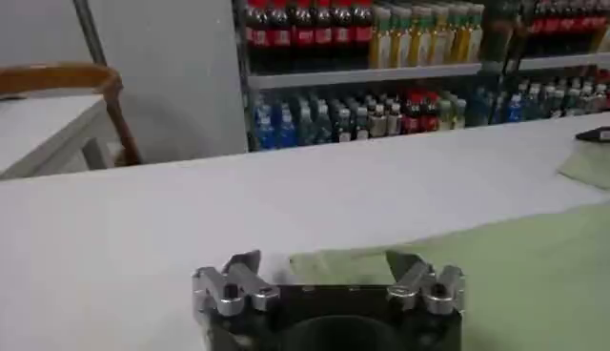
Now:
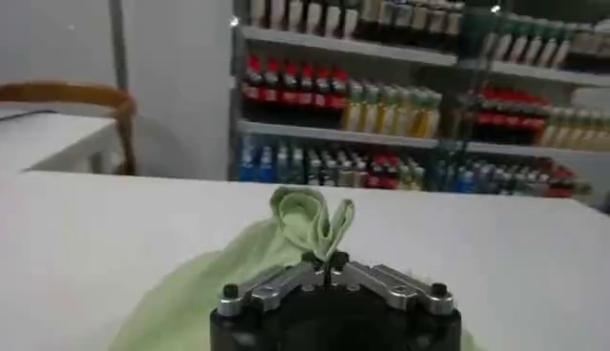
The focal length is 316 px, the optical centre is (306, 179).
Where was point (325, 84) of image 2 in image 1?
[346, 13]
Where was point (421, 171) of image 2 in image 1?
[463, 103]
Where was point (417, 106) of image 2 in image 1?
[456, 24]
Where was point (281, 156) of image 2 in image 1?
[305, 112]
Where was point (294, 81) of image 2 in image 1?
[308, 15]
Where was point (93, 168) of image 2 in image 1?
[88, 162]
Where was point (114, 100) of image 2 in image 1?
[94, 78]
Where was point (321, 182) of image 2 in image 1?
[353, 135]
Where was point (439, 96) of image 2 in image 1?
[481, 8]
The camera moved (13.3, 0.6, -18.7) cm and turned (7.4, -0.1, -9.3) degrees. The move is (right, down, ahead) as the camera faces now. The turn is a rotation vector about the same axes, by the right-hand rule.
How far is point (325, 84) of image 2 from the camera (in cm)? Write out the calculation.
In image 1: (346, 13)
Lens distortion: small
Corrected for the turn = (346, 13) rotated by (-7.4, 0.1, 9.3) degrees = (366, 70)
Disparity in x = 366 - 325 = 41 px
Pixels from centre = 366 - 306 = 60 px
Depth = (focal length × move right - pixels from centre × move ahead) / disparity = (316 × 13.3 - 60 × (-18.7)) / 41 = (4202.8 - (-1122)) / 41 = 5324.8 / 41 = 129.9 cm
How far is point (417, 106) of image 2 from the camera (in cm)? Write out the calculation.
In image 1: (456, 24)
Lens distortion: small
Corrected for the turn = (456, 24) rotated by (-7.4, 0.1, 9.3) degrees = (468, 96)
Disparity in x = 468 - 417 = 51 px
Pixels from centre = 468 - 306 = 162 px
Depth = (focal length × move right - pixels from centre × move ahead) / disparity = (316 × 13.3 - 162 × (-18.7)) / 51 = (4202.8 - (-3029.4)) / 51 = 7232.2 / 51 = 141.8 cm
